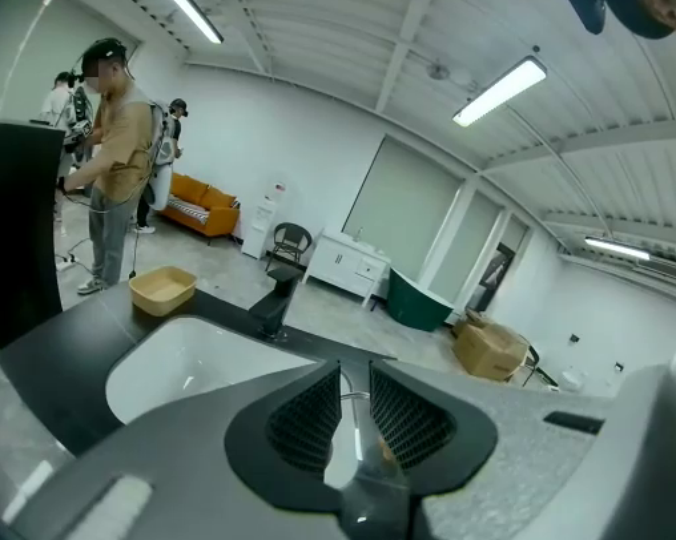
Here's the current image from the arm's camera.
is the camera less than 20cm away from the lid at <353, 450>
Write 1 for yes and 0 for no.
0
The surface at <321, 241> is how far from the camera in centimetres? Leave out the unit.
267
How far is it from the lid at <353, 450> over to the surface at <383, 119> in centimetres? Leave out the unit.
372
